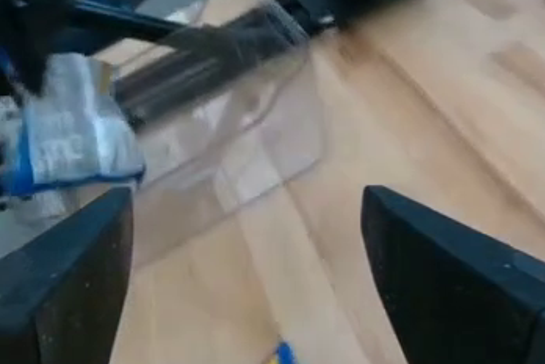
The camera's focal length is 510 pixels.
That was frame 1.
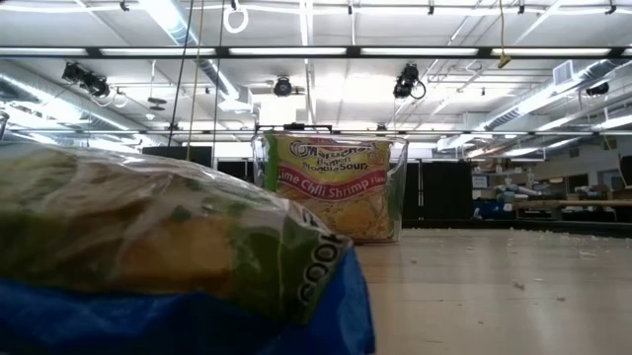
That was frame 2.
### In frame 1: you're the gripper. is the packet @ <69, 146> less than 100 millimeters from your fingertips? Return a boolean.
false

